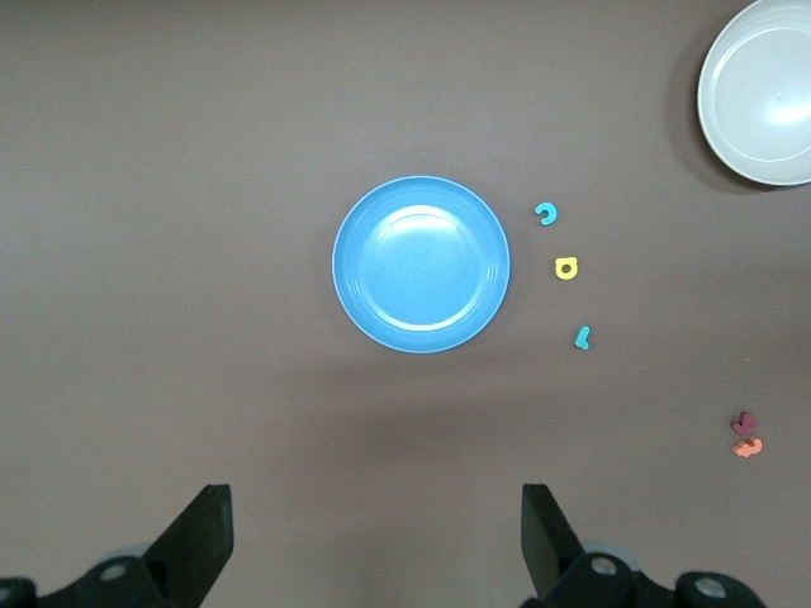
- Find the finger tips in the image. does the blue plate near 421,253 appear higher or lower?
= higher
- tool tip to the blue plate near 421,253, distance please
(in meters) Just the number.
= 0.417
